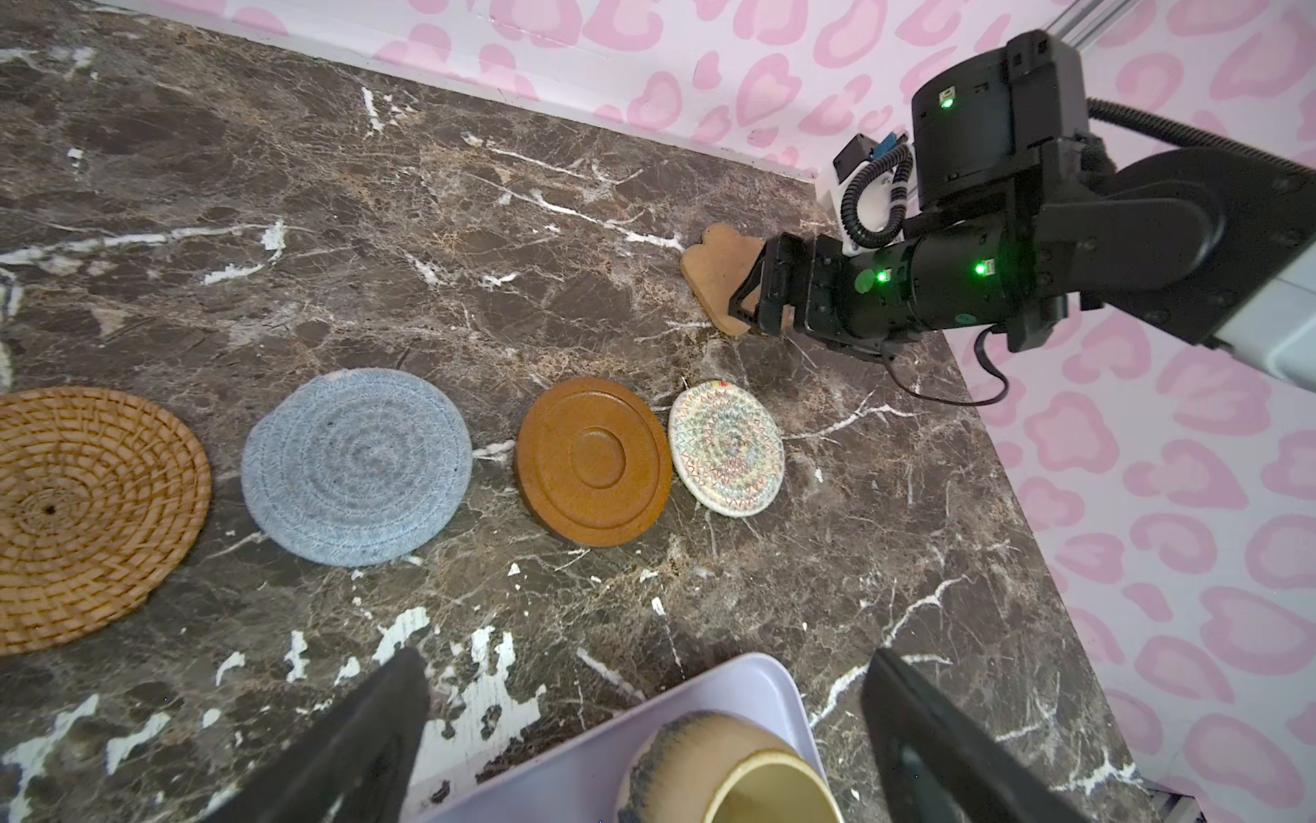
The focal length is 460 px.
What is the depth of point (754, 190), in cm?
52.1
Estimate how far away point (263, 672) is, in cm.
21.0
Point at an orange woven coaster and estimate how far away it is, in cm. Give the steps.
Position in the image: (103, 464)
Edges: (105, 389), (105, 624)
Size in the image = 624 − 389 = 235 px
Real size ≈ 10.1 cm
Distance = focal length × real size / size in the image = 460 × 10.1 / 235 = 19.8 cm
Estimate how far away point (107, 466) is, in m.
0.21
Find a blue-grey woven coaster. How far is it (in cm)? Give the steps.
Position in the image: (358, 455)
Edges: (347, 369), (365, 565)
Size in the image = √((365 − 347)² + (565 − 369)²) = 197 px
Real size ≈ 10.3 cm
Distance = focal length × real size / size in the image = 460 × 10.3 / 197 = 24.1 cm
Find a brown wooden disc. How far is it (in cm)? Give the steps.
Position in the image: (591, 441)
Edges: (572, 539), (617, 384)
Size in the image = √((617 − 572)² + (539 − 384)²) = 161 px
Real size ≈ 10.7 cm
Distance = focal length × real size / size in the image = 460 × 10.7 / 161 = 30.6 cm
